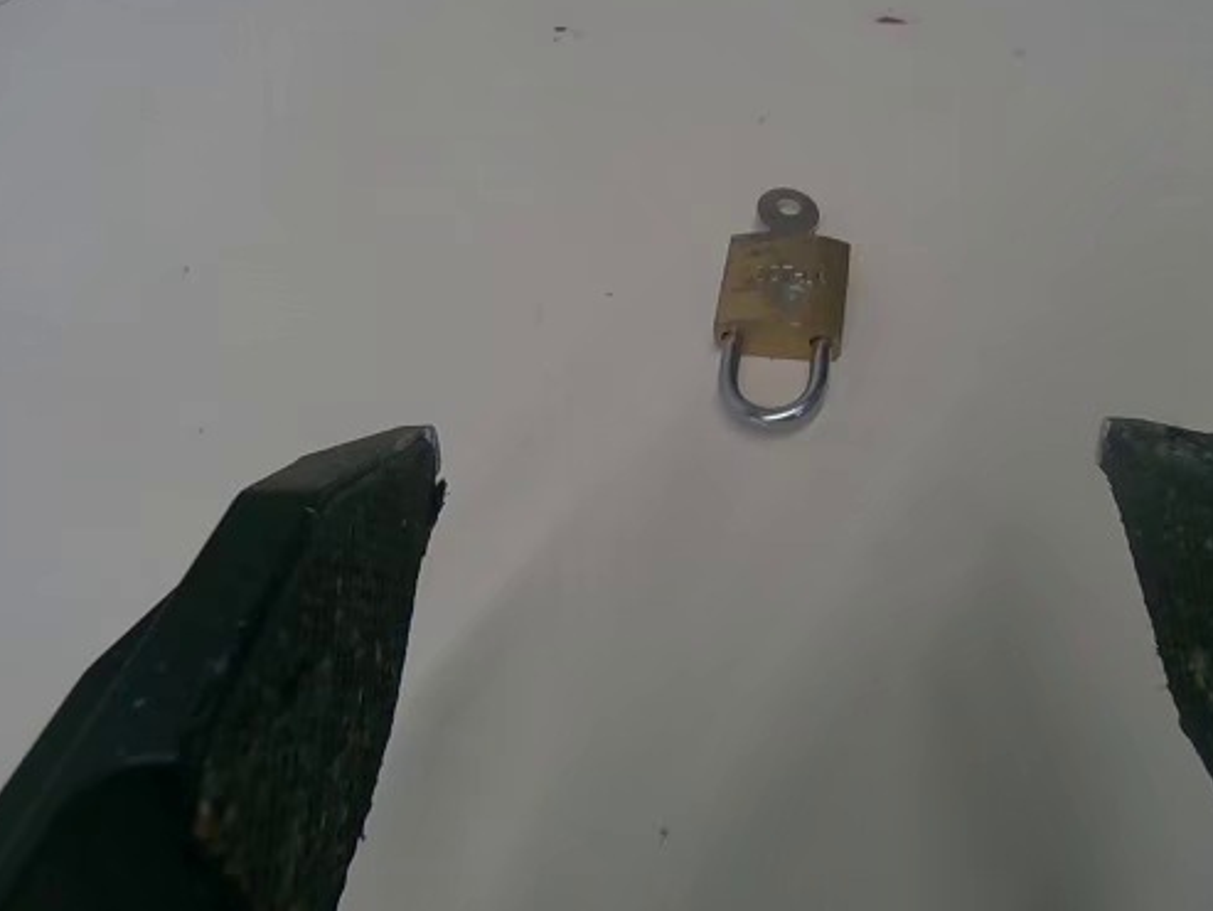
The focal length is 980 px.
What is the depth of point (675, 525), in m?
0.159
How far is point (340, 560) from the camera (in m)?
0.076
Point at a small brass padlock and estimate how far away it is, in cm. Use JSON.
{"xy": [786, 274], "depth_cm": 18.0}
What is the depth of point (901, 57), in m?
0.223
